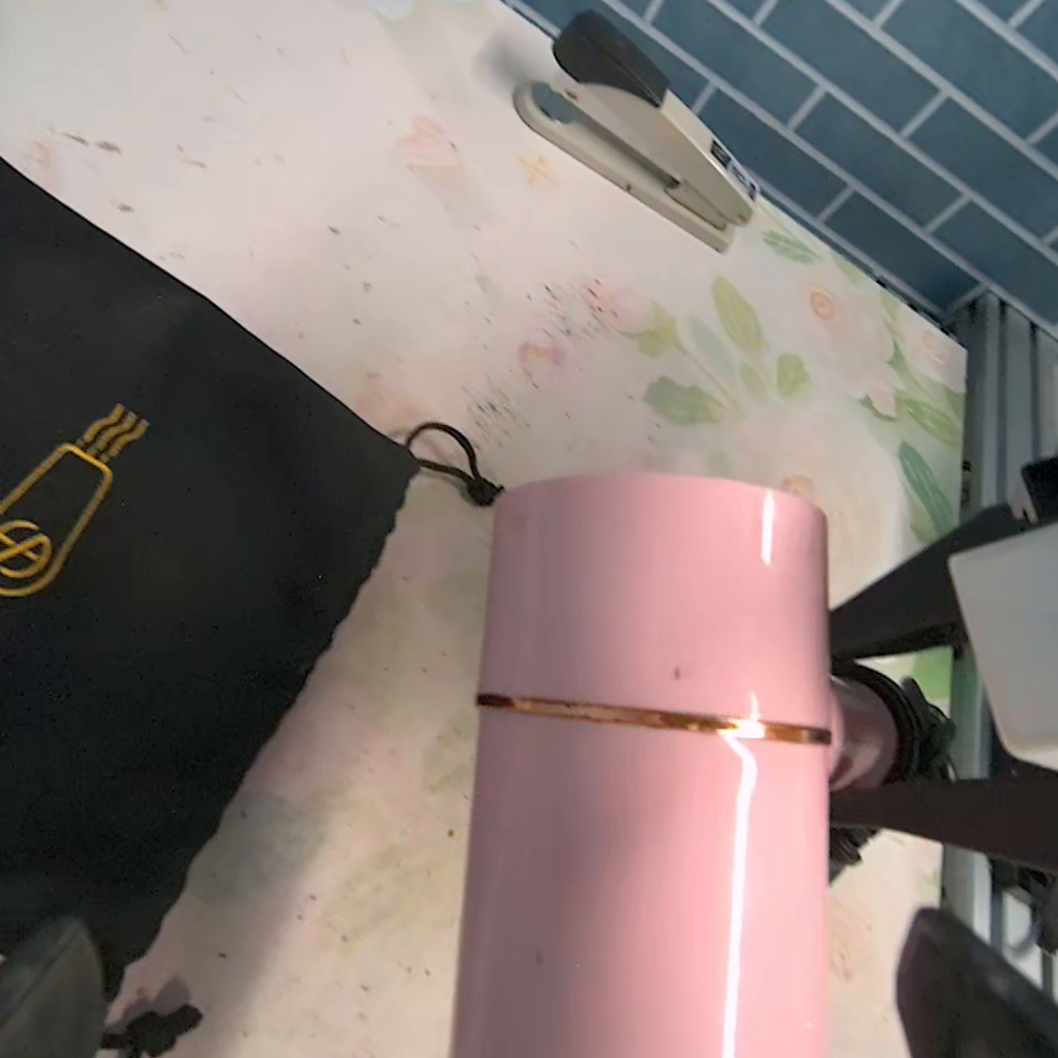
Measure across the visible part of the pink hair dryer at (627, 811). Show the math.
Real span ≈ 6.5 cm
Edges: (473, 800), (827, 827)
Span in pixels = √((827 - 473)² + (827 - 800)²) = 355 px
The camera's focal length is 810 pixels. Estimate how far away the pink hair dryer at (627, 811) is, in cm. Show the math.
Depth = focal length · real span / span in pixels = 810 · 6.5 / 355 = 14.8 cm
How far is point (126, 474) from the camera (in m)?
0.284
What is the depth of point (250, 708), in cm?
26.9
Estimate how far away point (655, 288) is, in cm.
46.7
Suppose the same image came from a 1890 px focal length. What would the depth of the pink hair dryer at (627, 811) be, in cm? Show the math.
Depth = focal length · real span / span in pixels = 1890 · 6.5 / 355 = 34.6 cm
